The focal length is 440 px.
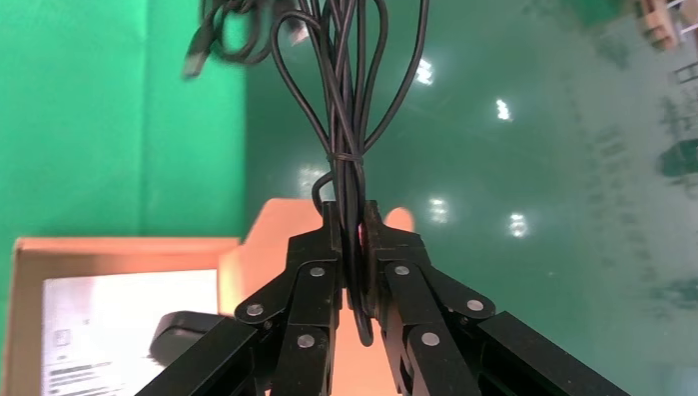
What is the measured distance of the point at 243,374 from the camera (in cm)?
8.9

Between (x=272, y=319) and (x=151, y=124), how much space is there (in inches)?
15.32

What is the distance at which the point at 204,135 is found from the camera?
0.461m

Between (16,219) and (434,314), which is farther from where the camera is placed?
(16,219)

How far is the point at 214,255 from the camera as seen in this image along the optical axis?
406 mm

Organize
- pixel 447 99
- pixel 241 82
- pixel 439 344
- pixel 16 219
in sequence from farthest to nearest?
pixel 447 99 → pixel 241 82 → pixel 16 219 → pixel 439 344

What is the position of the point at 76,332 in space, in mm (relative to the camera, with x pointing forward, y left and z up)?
(330, 218, -107)

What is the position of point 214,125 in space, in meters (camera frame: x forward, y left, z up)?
(0.472, 0.148, 0.079)

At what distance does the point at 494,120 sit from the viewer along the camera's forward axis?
760 millimetres

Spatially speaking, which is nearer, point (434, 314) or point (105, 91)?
point (434, 314)

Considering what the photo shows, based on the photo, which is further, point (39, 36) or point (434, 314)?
point (39, 36)

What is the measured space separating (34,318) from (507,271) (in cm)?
59.4

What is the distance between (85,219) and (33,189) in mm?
46

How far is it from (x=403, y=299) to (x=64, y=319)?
0.337 meters

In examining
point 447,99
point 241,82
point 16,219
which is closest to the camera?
point 16,219

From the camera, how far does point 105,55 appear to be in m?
0.414

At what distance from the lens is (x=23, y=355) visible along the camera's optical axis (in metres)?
0.305

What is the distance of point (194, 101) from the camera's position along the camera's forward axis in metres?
0.464

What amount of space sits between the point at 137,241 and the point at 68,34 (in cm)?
21.4

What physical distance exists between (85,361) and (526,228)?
0.641 metres

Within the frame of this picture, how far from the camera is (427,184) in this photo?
0.607 m

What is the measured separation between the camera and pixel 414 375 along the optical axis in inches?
3.26

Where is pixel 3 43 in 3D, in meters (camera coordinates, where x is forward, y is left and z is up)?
(0.359, 0.298, 0.133)
